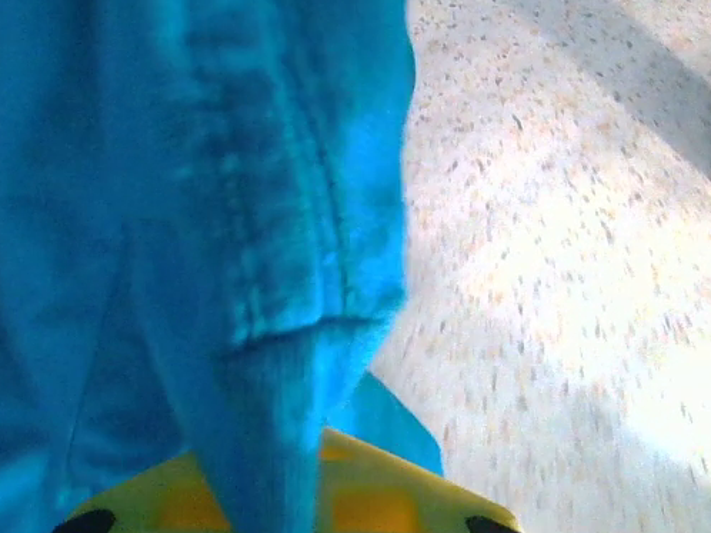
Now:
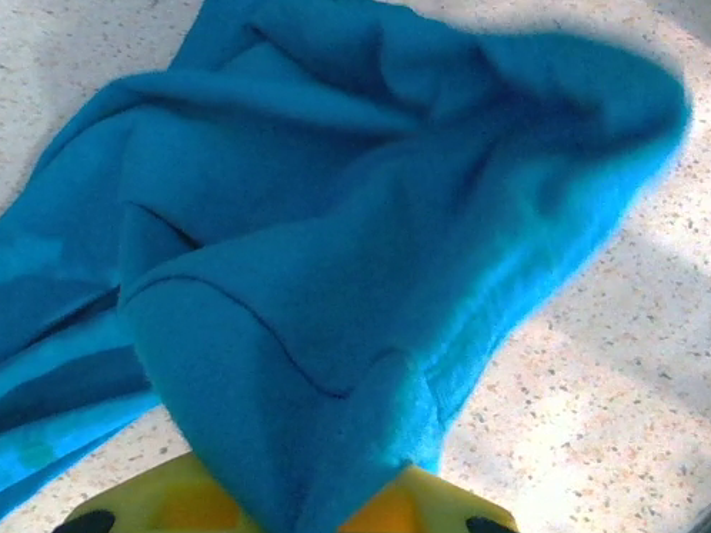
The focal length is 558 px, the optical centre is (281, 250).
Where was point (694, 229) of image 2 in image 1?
[688, 416]
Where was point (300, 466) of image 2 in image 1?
on the gripper
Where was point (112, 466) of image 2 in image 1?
out of view
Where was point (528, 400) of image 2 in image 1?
out of view
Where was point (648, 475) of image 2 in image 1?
out of view
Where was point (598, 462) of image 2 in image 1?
out of view
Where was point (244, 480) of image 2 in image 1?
on the gripper
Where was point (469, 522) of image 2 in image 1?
on the gripper
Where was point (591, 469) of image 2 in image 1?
out of view
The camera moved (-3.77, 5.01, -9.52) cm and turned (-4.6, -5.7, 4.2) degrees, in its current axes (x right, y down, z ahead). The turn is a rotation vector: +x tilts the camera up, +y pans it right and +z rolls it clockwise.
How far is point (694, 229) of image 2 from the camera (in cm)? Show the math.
Match in image 1: (688, 416)
Lens distortion: small
Without the rotation = (688, 416) rotated by (4.6, 5.7, -4.2) degrees = (781, 346)
Parallax in y = 346 - 229 = 117 px
Pixels from centre = 346 - 250 = 96 px
Depth = (focal length * move down - pixels from centre * move ahead) / parallax = (558 * 5.01 - 96 * (-9.52)) / 117 = (2795.58 - (-913.92)) / 117 = 3709.5 / 117 = 31.7 cm
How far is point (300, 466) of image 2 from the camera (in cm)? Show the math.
Match in image 1: it moves with the camera, so can't triangulate
Depth ~ 7.4 cm
